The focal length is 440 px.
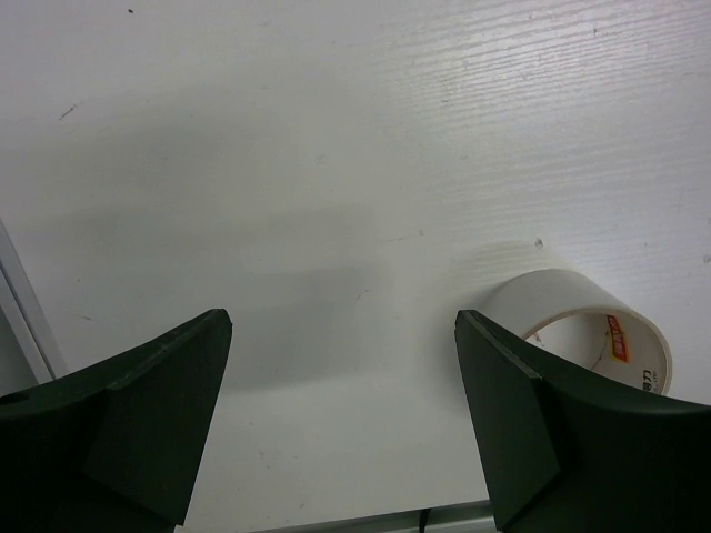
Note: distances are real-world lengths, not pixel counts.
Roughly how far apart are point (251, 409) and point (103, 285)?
0.10m

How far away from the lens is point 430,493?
275 millimetres

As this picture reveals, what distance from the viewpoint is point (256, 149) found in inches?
7.97

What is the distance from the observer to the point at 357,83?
194mm

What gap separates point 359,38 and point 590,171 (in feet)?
0.41

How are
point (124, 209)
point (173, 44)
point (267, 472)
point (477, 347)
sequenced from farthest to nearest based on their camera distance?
point (267, 472) → point (124, 209) → point (173, 44) → point (477, 347)

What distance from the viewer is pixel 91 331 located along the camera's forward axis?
0.762 ft

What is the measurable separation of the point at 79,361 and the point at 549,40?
28.7 cm

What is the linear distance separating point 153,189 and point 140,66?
0.178 ft

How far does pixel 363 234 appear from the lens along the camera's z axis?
21.7cm

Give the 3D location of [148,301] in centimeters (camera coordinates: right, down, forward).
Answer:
(-11.0, 1.5, 22.7)

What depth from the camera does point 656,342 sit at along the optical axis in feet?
0.64

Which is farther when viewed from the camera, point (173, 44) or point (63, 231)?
point (63, 231)

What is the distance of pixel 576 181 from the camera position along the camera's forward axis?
210mm

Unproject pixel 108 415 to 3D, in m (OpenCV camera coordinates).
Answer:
(-0.046, 0.027, 0.080)

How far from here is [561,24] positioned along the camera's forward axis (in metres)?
0.19

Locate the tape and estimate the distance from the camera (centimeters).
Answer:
(589, 322), 23.6 centimeters

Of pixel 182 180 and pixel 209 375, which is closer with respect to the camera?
pixel 209 375
